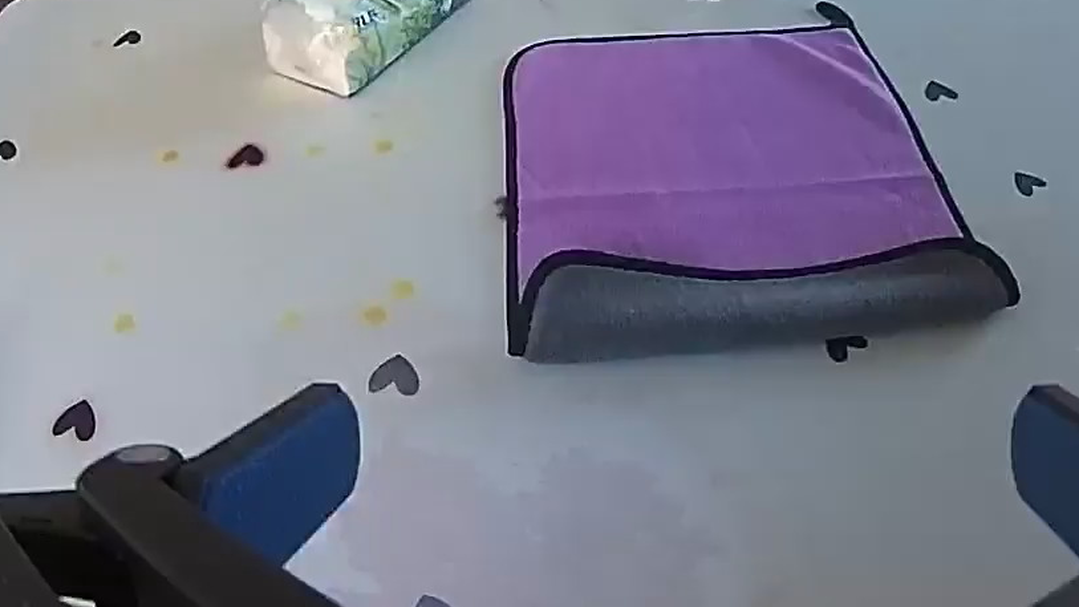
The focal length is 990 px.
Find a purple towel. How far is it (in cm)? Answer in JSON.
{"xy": [727, 177], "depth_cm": 66.1}
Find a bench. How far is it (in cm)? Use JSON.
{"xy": [158, 255], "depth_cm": 57.2}
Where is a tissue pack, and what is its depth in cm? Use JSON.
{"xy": [370, 17], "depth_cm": 69.2}
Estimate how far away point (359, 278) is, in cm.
57.4
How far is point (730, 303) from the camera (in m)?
0.554
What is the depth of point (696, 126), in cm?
70.0
